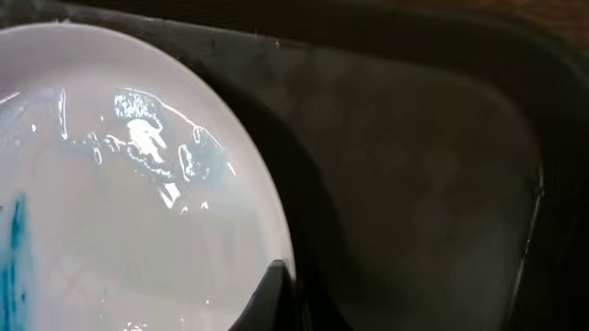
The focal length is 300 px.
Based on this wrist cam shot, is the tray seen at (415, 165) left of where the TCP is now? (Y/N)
N
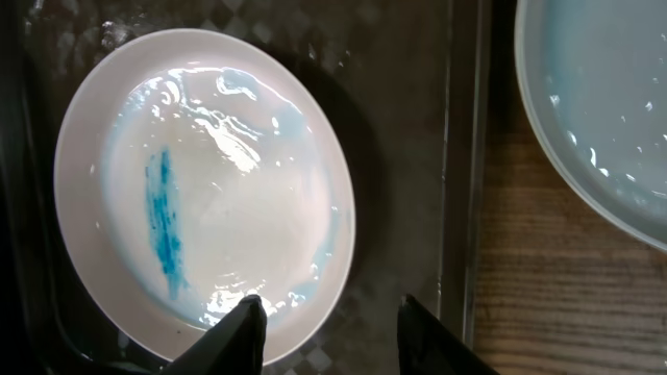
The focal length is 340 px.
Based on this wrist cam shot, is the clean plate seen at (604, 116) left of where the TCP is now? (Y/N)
N
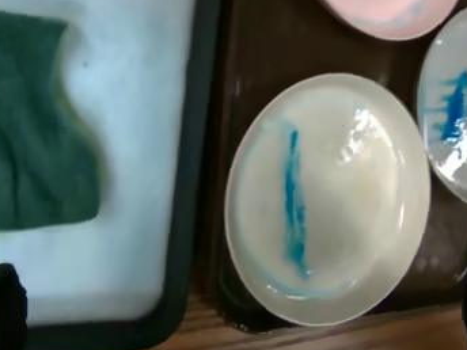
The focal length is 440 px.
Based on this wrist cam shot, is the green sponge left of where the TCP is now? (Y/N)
Y
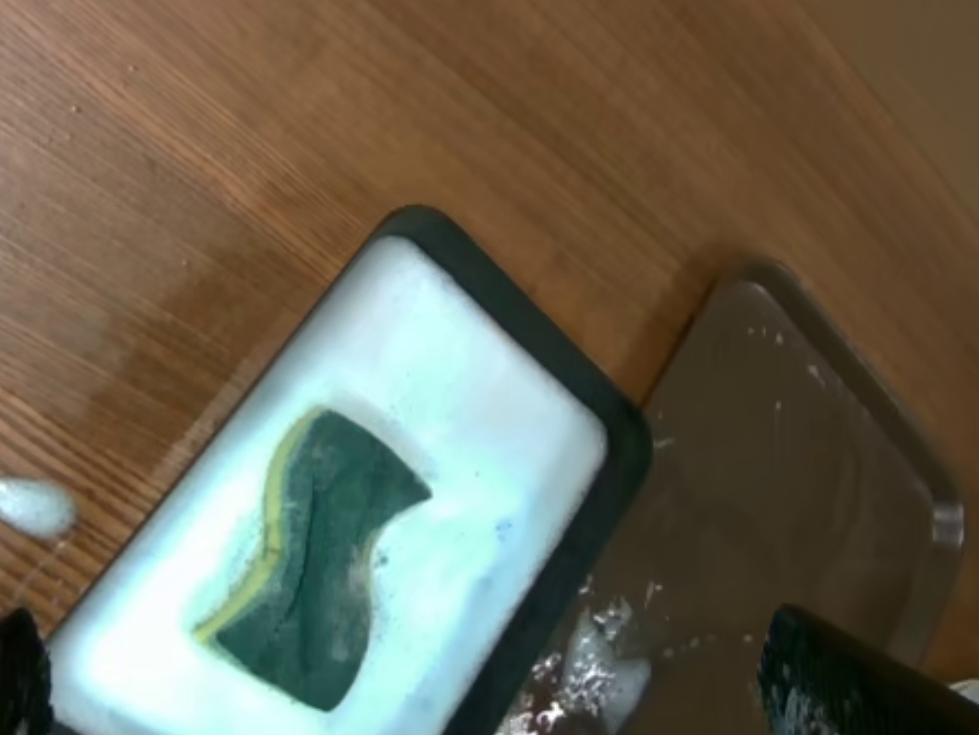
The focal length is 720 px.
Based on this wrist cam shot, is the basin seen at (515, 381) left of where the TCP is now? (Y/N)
N
